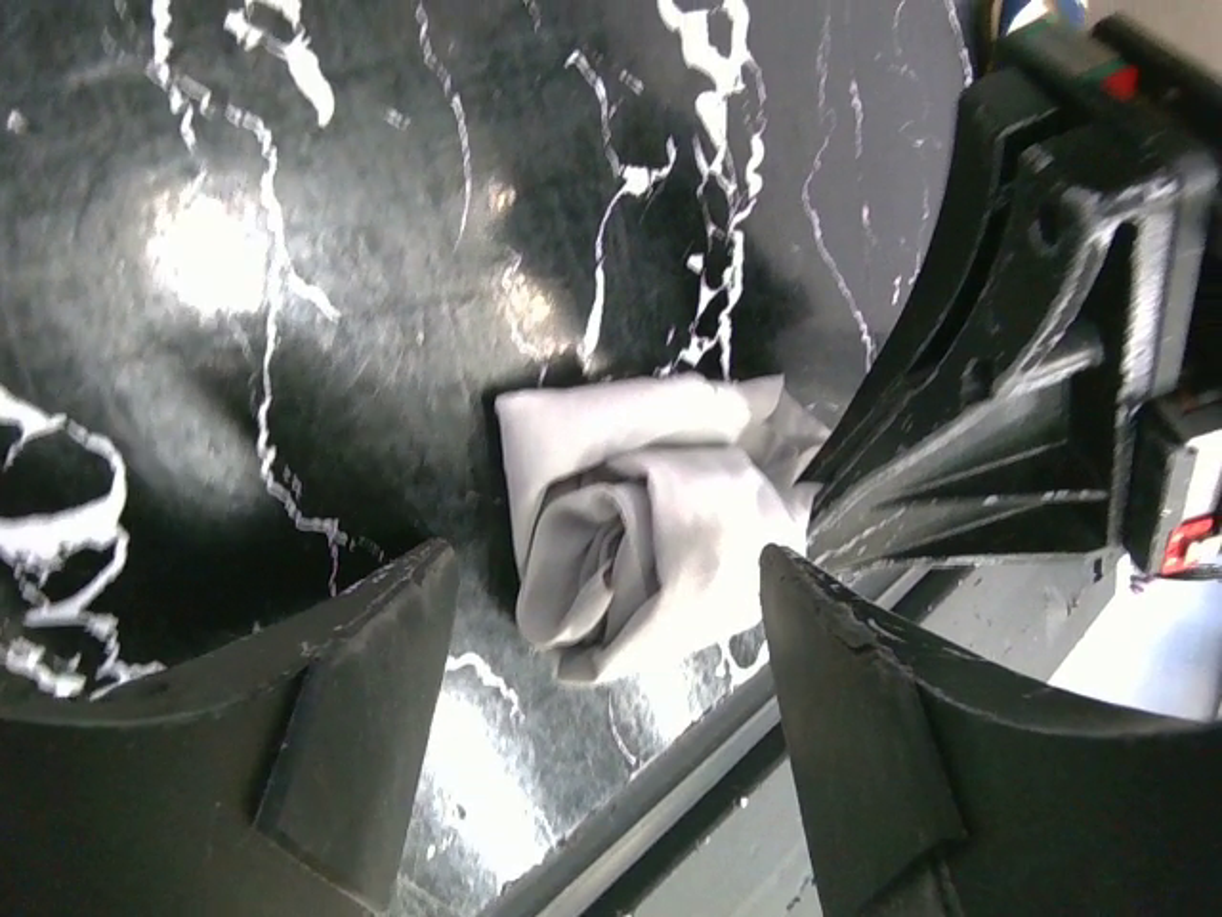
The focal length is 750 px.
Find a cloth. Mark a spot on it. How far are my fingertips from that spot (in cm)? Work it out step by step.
Where the fingertips would meet: pixel (604, 562), depth: about 14.9 cm
Cloth: pixel (652, 486), depth: about 16.1 cm
Ahead = object depth - fingertip depth = 16.1 - 14.9 = 1.2 cm
Right of the fingertips: about 1.0 cm
Down from the fingertips: about -1.5 cm
Distance = sqrt(ahead^2 + right^2 + down^2) = sqrt(1.2^2 + 1.0^2 + (-1.5)^2) = 2.2 cm
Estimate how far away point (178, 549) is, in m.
0.121
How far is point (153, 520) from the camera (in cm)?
11.8
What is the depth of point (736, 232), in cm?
18.3
